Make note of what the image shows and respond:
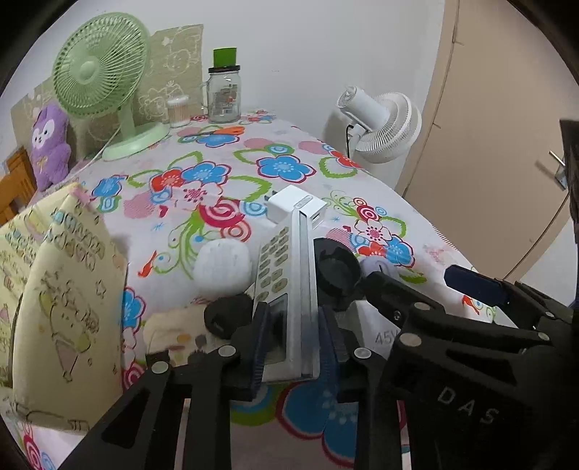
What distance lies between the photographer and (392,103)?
560 mm

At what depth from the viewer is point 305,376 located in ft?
0.309

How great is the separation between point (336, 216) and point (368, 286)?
135 millimetres

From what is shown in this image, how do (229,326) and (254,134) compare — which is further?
(254,134)

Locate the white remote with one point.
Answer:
(286,289)

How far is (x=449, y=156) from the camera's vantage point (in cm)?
82.1

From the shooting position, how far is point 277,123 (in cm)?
44.4

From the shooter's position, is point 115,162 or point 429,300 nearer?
point 429,300

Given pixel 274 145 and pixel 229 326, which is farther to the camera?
pixel 274 145

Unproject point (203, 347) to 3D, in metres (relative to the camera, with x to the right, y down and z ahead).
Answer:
(-0.058, 0.063, 0.129)

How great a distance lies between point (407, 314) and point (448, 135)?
1.165 meters

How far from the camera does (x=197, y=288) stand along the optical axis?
0.543 ft

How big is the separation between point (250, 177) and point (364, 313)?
219 mm

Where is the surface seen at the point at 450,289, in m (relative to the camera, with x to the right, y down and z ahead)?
(0.161, 0.037, 0.181)

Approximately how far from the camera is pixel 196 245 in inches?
7.59

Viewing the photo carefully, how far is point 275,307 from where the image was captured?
0.395 ft

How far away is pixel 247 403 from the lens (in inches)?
4.51

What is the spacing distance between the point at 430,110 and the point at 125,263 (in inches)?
50.77
